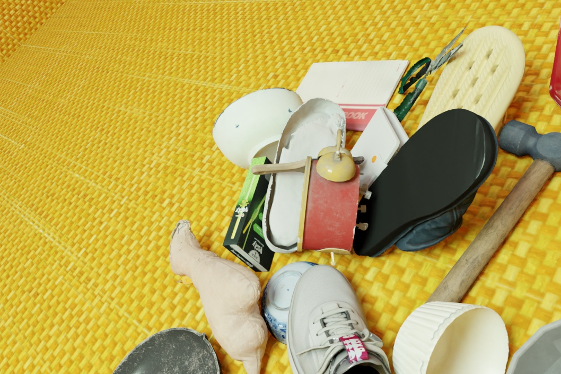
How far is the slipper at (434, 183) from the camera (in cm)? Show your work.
Edge pixels: (481, 116), (372, 257)
Physical size across the line of sight ≈ 20.1 cm
Size in the image = √((481 − 372)² + (257 − 116)²) = 178 px
Focal length ≈ 490 px
Depth = focal length × physical size ÷ size in the image = 490 × 20.1 ÷ 178 = 55.3 cm
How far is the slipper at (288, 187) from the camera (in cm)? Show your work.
Edge pixels: (332, 101), (266, 244)
Physical size across the line of sight ≈ 22.7 cm
Size in the image = √((332 − 266)² + (244 − 101)²) = 157 px
Depth = focal length × physical size ÷ size in the image = 490 × 22.7 ÷ 157 = 70.8 cm
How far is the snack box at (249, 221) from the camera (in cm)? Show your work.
Edge pixels: (253, 158), (257, 271)
Physical size across the line of sight ≈ 16.4 cm
Size in the image = √((257 − 253)² + (271 − 158)²) = 113 px
Depth = focal length × physical size ÷ size in the image = 490 × 16.4 ÷ 113 = 71.1 cm
